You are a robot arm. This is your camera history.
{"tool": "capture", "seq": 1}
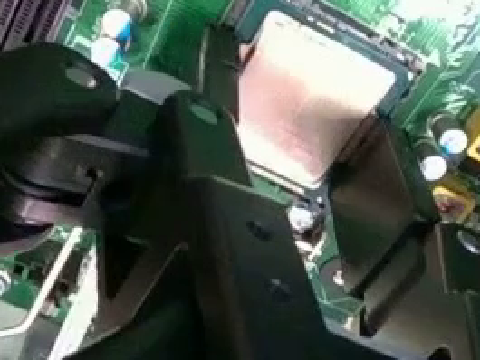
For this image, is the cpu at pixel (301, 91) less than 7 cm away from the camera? no
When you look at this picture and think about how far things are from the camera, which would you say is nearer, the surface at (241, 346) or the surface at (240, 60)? the surface at (241, 346)
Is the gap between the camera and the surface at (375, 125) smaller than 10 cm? no
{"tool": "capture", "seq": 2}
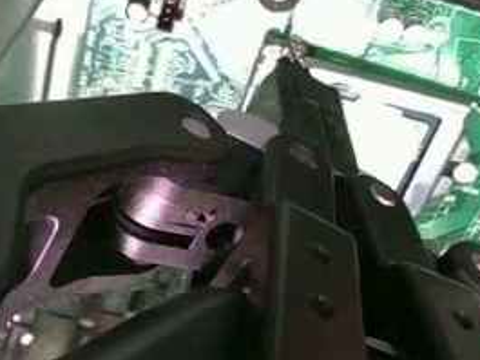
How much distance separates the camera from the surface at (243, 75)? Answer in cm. 20.9 cm
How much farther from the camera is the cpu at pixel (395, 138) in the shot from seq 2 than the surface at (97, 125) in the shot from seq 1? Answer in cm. 10.5 cm
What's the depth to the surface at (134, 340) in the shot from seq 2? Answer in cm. 7.9 cm
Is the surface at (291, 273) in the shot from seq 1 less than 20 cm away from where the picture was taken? yes
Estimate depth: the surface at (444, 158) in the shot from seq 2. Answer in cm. 21.9 cm
